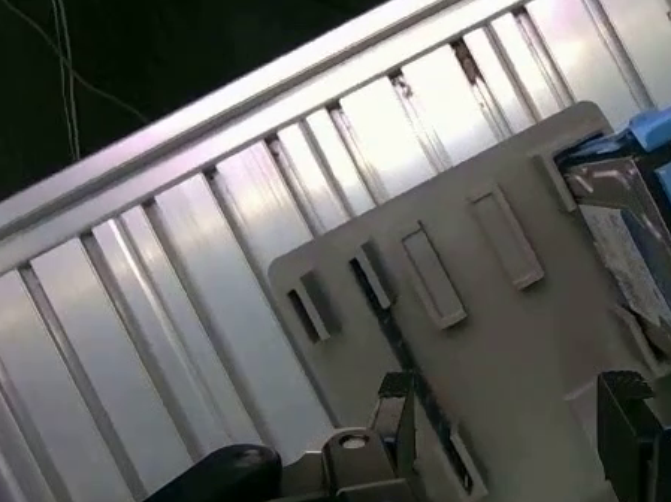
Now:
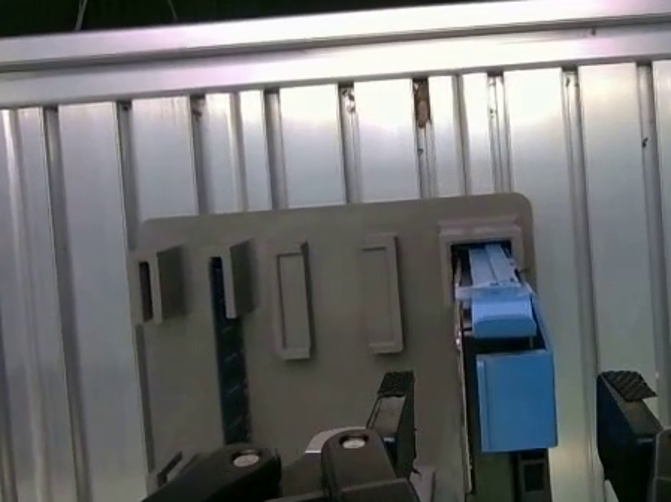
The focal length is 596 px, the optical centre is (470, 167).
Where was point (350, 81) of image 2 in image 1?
[397, 69]
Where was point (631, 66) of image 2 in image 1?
out of view
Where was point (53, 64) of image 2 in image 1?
[134, 163]
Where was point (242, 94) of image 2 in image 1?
[309, 119]
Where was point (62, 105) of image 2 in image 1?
[157, 195]
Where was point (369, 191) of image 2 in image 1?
[454, 155]
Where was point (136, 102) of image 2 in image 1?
[220, 165]
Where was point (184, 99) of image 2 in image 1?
[260, 145]
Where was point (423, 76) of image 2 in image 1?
[458, 38]
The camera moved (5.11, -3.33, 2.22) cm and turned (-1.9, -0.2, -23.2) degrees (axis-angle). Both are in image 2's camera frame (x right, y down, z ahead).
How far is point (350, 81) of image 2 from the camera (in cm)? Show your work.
Same point in image 1: (397, 69)
Lens distortion: small
With the camera's turn undone = (397, 69) rotated by (1.9, 0.2, 23.2) degrees = (447, 29)
Shift in x = 447 - 350 = 97 px
Pixels from centre = 447 - 470 = -23 px
Depth = (focal length * move right - pixels from centre * move ahead) / shift = (596 * 5.11 - (-23) * 2.22) / 97 = (3045.56 - (-51.06)) / 97 = 3096.62 / 97 = 31.9 cm
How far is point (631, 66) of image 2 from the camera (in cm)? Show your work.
Same point in image 1: out of view, so can't triangulate
Depth ~ 31.6 cm
